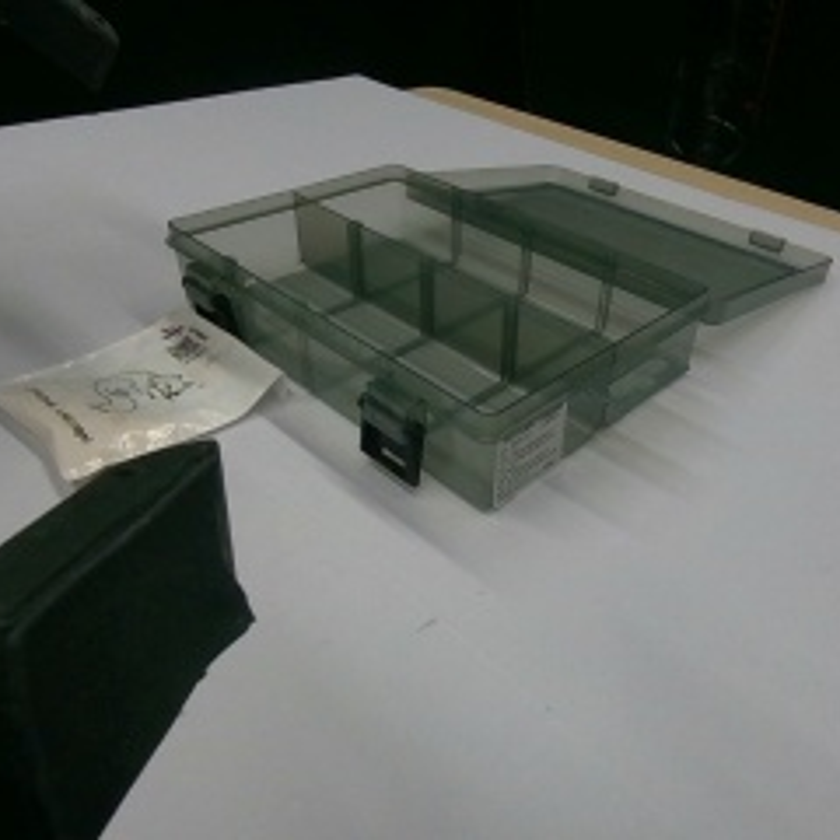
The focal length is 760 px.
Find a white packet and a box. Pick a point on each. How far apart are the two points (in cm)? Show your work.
White packet: pixel (159, 390), depth ≈ 29.2 cm
Box: pixel (477, 302), depth ≈ 30.6 cm
Difference in the image plane ≈ 12.7 cm
Depth difference = 30.6 − 29.2 = 1.4 cm
Distance = √(difference in the image plane² + depth difference²) = √(12.7² + 1.4²) = 12.8 cm
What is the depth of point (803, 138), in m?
1.54
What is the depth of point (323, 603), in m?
0.22
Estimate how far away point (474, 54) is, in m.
1.46
